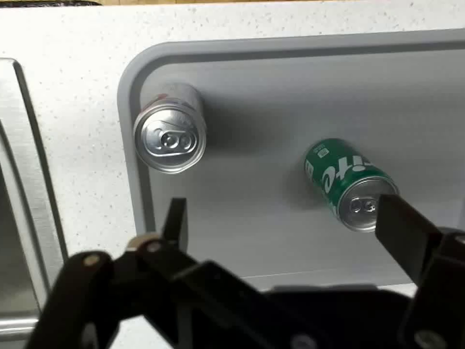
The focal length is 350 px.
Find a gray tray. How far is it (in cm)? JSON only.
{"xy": [411, 92], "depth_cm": 37.6}
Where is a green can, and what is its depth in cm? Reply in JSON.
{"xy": [351, 182], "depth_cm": 29.6}
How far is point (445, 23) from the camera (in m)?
0.354
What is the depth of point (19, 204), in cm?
39.1
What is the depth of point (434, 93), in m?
0.378
